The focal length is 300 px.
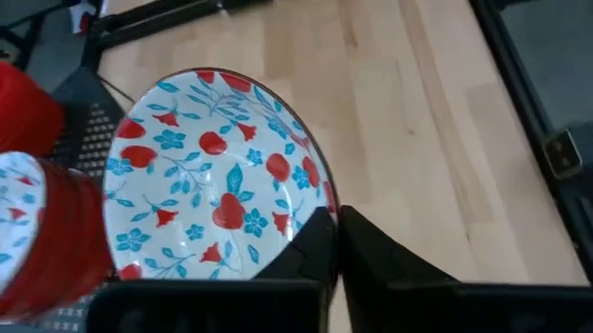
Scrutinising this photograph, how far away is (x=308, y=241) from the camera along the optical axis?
0.249 ft

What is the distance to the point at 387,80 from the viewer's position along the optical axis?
1.457 feet

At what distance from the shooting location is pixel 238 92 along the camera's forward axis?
4.75 inches

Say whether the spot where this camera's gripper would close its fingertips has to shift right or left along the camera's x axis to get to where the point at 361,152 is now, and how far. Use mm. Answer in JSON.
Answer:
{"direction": "right", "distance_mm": 76}

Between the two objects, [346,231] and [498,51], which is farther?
[498,51]

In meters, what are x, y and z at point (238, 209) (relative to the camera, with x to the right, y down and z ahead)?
(-0.030, 0.019, 0.148)

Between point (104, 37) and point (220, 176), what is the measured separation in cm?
72.2

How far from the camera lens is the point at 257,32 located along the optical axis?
55.8 centimetres

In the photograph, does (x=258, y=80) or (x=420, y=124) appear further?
(x=258, y=80)

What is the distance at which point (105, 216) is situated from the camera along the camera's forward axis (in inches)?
5.56

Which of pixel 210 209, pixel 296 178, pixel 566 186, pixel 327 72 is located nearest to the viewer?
pixel 296 178

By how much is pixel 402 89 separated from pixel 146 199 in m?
0.385

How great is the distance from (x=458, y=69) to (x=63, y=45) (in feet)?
10.335

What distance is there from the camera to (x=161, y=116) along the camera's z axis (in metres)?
0.135

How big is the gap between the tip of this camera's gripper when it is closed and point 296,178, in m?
0.029

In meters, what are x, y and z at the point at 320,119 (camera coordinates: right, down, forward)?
(0.031, -0.075, 0.449)

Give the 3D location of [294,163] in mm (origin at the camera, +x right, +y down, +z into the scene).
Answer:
(-2, -3, 130)

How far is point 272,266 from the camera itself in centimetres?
6.3

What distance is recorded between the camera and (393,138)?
0.407 meters

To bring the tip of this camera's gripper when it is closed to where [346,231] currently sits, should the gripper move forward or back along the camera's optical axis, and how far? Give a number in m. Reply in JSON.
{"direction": "back", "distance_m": 0.026}

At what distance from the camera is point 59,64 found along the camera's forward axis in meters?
2.393

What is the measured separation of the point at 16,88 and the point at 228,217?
0.329 m

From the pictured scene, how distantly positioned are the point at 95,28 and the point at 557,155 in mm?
879

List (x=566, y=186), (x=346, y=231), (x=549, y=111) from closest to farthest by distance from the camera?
(x=346, y=231)
(x=566, y=186)
(x=549, y=111)

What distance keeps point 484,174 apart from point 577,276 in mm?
131

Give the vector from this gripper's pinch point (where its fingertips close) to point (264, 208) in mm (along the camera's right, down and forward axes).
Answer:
(-27, -1, 33)

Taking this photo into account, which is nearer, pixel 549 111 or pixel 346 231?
pixel 346 231
